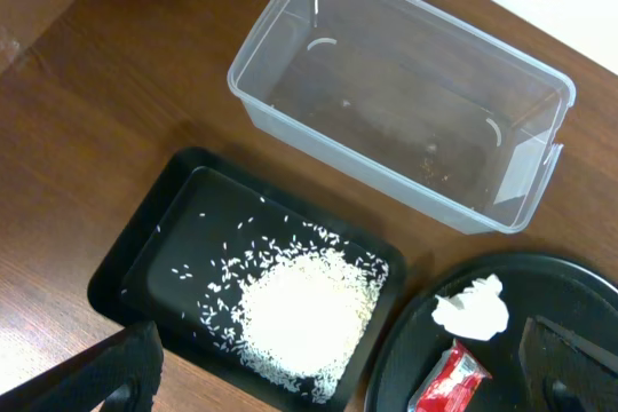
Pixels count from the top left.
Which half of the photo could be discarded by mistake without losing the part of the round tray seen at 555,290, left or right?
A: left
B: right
A
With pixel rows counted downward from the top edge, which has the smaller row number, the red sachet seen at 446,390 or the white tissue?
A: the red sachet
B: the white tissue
B
